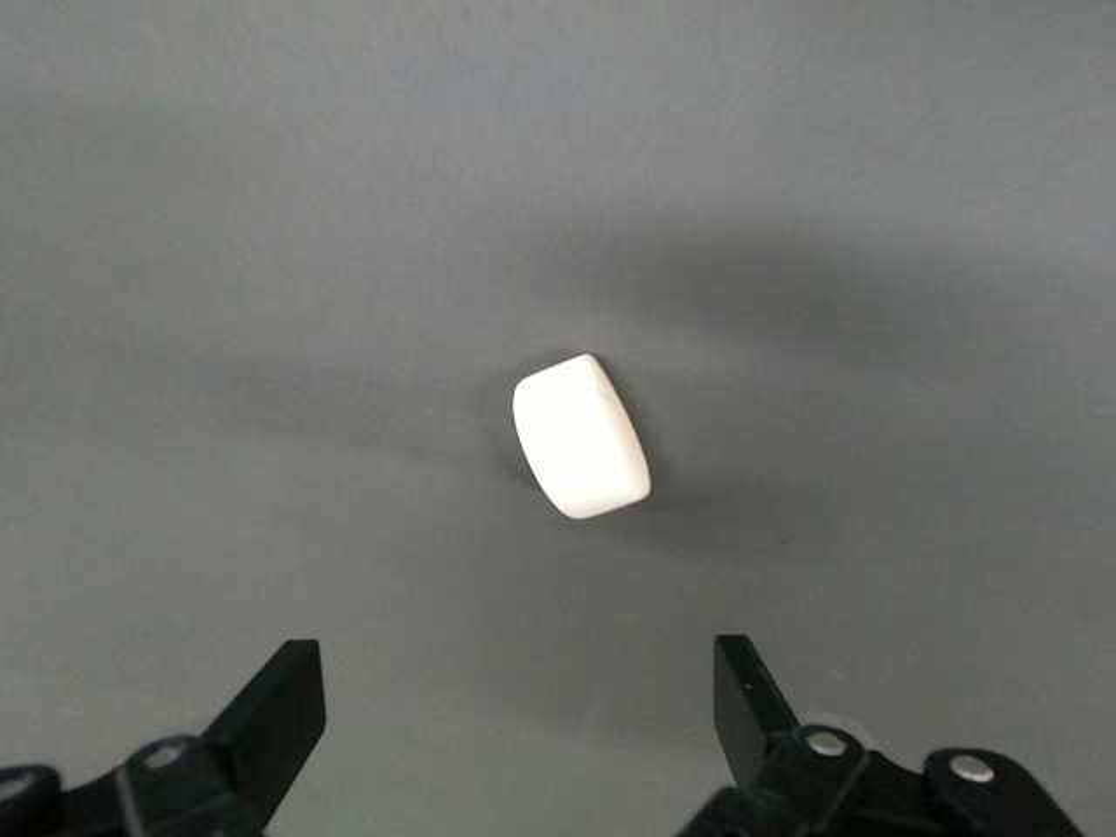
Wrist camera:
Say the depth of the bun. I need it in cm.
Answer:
Relative to the camera, the bun sits at a depth of 25 centimeters.
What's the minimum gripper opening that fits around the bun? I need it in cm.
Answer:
The real-world width of the bun is close to 4 centimeters.
